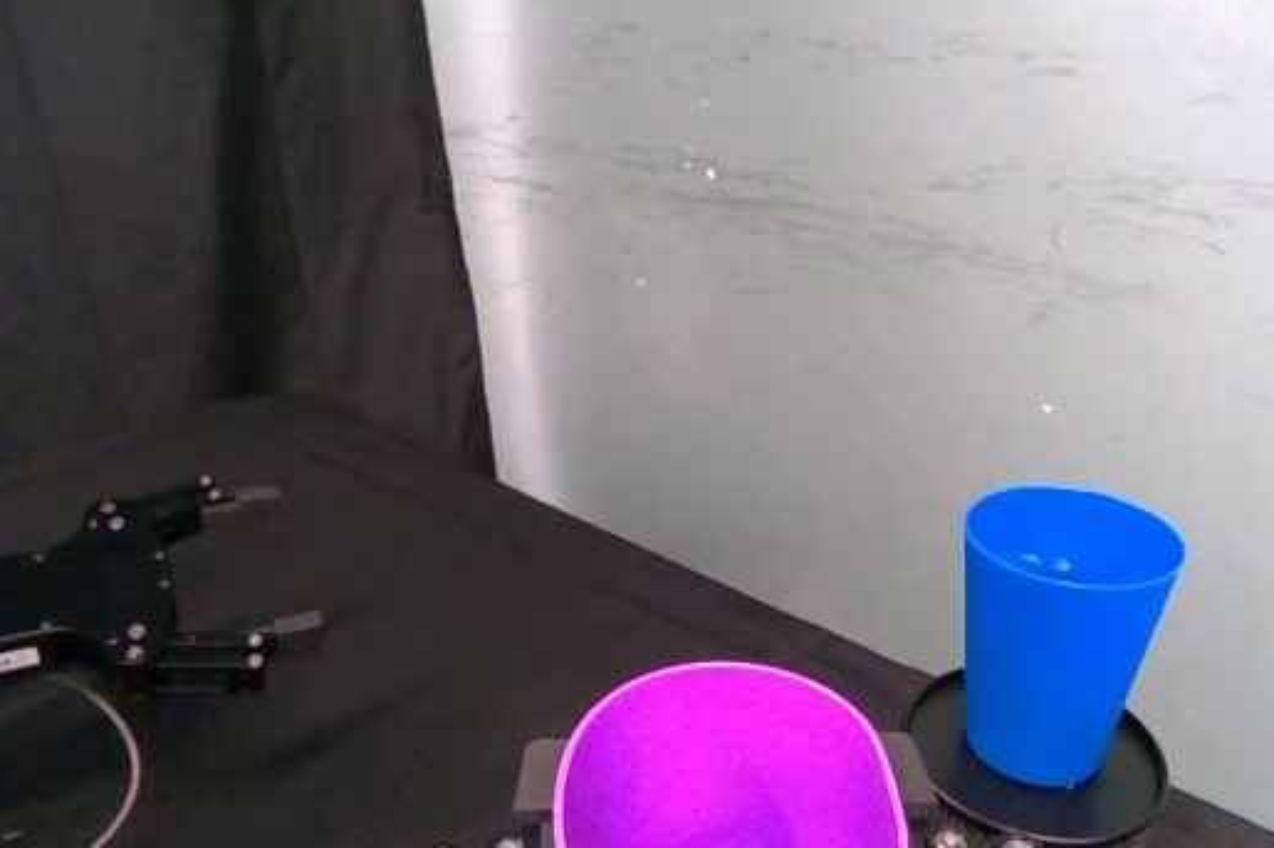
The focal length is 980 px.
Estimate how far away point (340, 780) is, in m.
0.449
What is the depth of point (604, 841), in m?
0.162
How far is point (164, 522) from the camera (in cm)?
42.2
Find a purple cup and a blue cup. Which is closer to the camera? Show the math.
Purple cup: pixel (731, 809), depth ≈ 16.8 cm
Blue cup: pixel (1037, 537), depth ≈ 32.7 cm
Comparison: 16.8 < 32.7
Closer to the camera: purple cup
